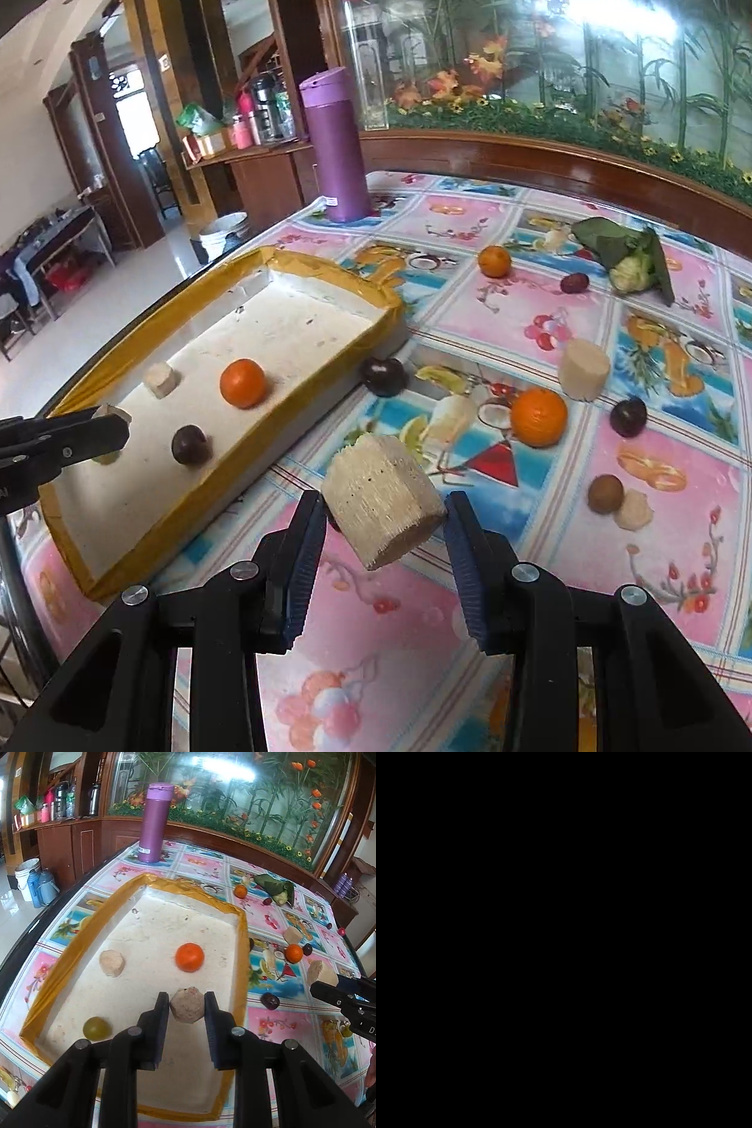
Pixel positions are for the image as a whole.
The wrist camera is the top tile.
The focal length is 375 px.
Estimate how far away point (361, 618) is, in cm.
16.1
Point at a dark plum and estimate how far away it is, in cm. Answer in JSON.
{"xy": [192, 445], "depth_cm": 22.1}
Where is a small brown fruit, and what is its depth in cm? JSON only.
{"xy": [607, 492], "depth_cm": 16.5}
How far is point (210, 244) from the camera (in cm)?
169.1
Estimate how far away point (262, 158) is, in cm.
126.9
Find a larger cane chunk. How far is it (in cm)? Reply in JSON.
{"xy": [382, 508], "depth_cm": 10.3}
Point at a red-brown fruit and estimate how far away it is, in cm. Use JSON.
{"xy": [576, 281], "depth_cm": 29.7}
